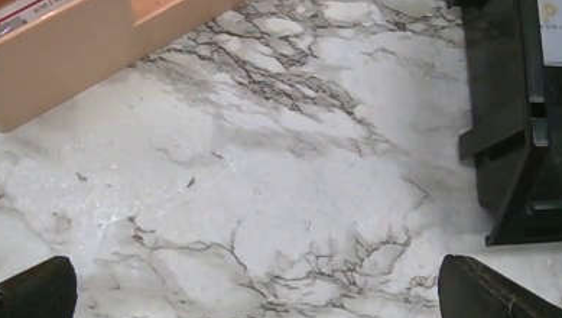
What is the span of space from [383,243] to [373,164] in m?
0.044

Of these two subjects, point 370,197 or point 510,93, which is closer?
point 510,93

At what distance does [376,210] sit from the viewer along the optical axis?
338 mm

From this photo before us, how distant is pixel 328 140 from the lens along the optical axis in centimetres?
34.2

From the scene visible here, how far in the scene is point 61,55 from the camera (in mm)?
281

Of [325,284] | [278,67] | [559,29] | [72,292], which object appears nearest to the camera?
[72,292]

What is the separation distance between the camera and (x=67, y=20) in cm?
25.5

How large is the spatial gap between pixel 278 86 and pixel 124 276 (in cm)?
12.9

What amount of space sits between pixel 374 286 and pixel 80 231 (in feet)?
0.507

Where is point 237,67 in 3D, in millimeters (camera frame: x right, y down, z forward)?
(-23, -49, 344)

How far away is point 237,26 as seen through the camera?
349mm

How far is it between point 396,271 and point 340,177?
5.9cm

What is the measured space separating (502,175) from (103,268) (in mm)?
205

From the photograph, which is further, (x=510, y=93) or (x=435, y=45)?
(x=435, y=45)

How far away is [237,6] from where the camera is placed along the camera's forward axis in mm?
352

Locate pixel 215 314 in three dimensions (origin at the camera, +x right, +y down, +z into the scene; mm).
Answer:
(-33, 79, 315)

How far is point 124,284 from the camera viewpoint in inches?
12.30

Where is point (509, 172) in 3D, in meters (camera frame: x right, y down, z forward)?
(0.111, 0.007, 0.303)

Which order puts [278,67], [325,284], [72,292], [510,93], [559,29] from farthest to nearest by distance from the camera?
[559,29], [278,67], [325,284], [510,93], [72,292]

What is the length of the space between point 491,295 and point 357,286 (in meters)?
0.218

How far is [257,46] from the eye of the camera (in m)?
0.348

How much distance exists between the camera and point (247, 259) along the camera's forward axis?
0.323 meters

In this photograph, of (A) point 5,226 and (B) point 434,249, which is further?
(B) point 434,249
